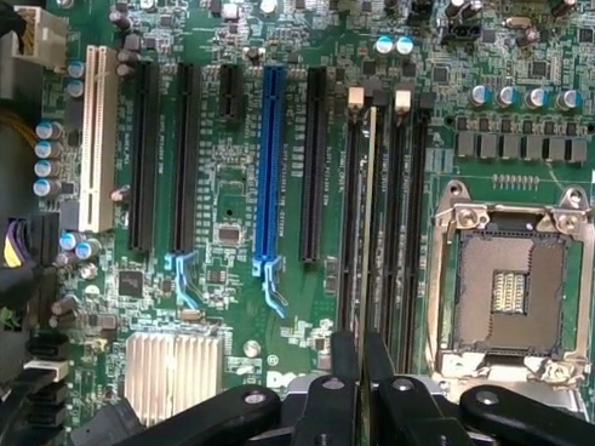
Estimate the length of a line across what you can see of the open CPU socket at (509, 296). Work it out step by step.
Actual size ≈ 7.9 cm
Opposite edges: (428, 292), (593, 302)
Apparent size = √((593 − 428)² + (302 − 292)²) = 165 px
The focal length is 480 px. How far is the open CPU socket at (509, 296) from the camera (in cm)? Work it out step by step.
Distance = focal length × actual size / apparent size = 480 × 7.9 / 165 = 23.0 cm
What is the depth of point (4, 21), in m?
0.178
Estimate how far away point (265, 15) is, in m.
0.228
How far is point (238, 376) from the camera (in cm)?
23.2
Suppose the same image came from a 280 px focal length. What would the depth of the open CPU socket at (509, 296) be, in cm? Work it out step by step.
Distance = focal length × actual size / apparent size = 280 × 7.9 / 165 = 13.4 cm
